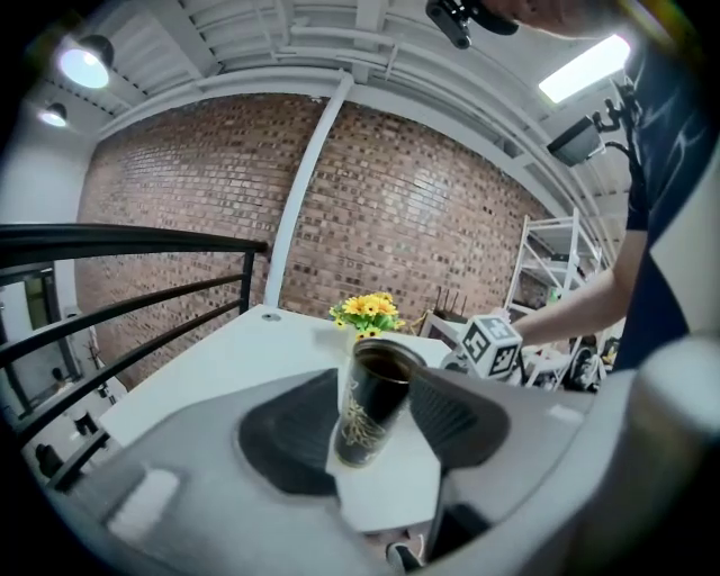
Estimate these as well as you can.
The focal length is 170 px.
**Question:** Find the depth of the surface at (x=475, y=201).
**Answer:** 1.268 m.

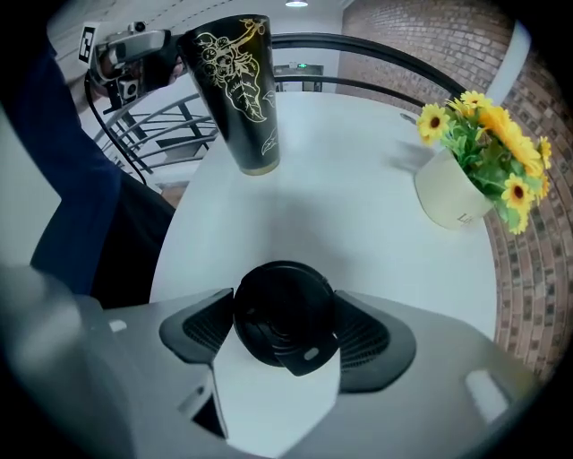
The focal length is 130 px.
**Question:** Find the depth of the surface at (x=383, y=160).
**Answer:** 0.197 m.

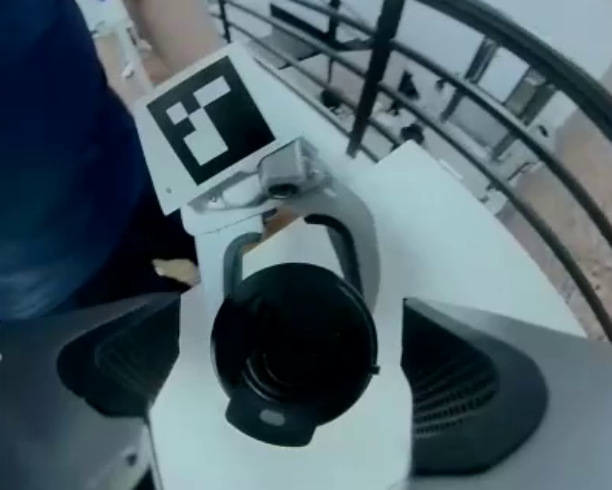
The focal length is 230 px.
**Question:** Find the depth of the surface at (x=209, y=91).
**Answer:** 0.103 m.

